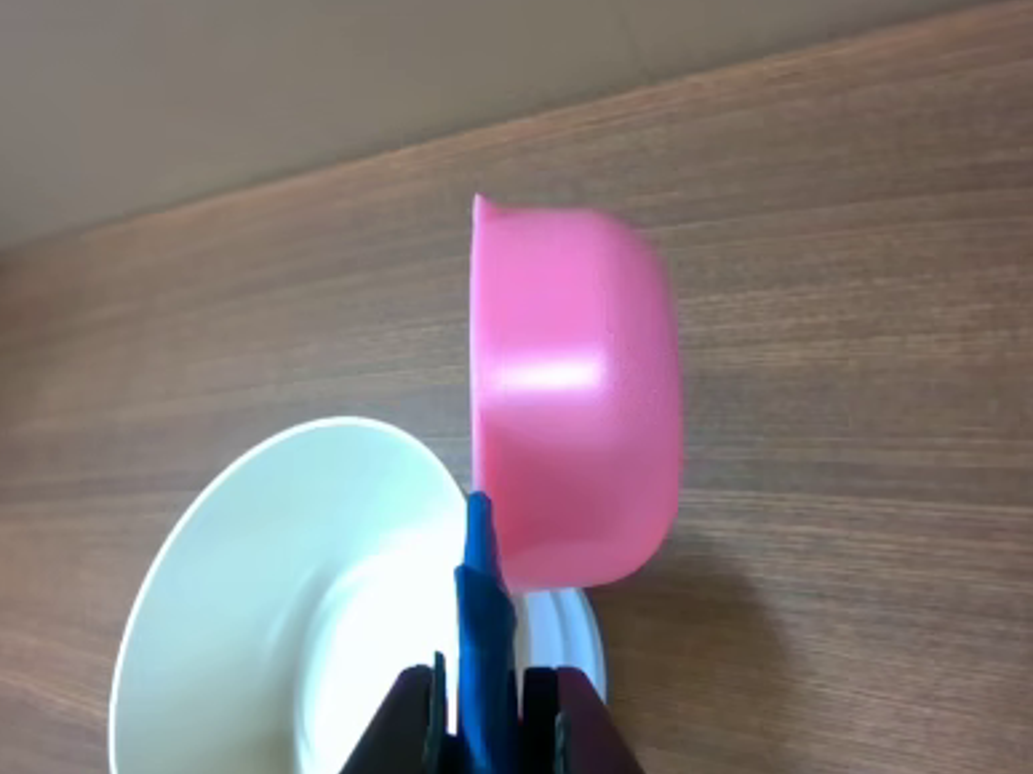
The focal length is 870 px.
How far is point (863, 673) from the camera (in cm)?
29.0
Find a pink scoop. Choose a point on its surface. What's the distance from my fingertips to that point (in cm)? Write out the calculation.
Where the fingertips would meet: at (496, 711), depth ≈ 9.5 cm
Pink scoop: at (575, 345), depth ≈ 13.0 cm
Ahead = object depth − fingertip depth = 13.0 − 9.5 = 3.5 cm
Right of the fingertips ≈ 1.2 cm
Down from the fingertips ≈ -4.2 cm
Distance = √(ahead² + right² + down²) = √(3.5² + 1.2² + (-4.2)²) = 5.6 cm
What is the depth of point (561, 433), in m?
0.130
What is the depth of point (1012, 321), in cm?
31.4
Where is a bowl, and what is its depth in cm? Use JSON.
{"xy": [297, 593], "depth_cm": 37.2}
